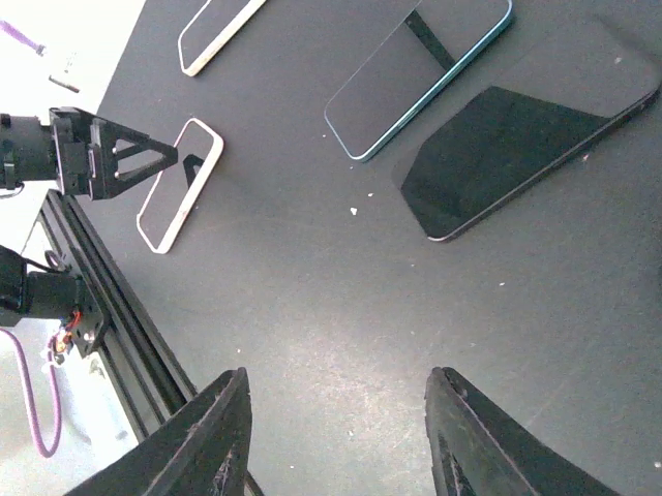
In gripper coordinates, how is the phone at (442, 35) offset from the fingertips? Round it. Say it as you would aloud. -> right seven centimetres / up eight centimetres / forward twenty-six centimetres
